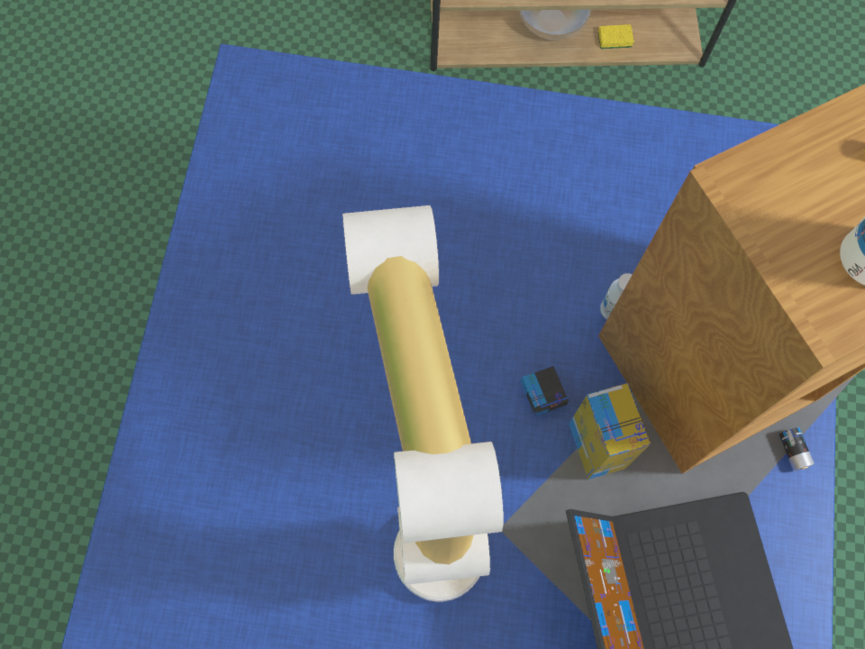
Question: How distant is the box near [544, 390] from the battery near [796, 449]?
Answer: 0.40 m

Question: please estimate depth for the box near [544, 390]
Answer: 1.58 m

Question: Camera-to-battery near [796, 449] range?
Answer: 1.55 m

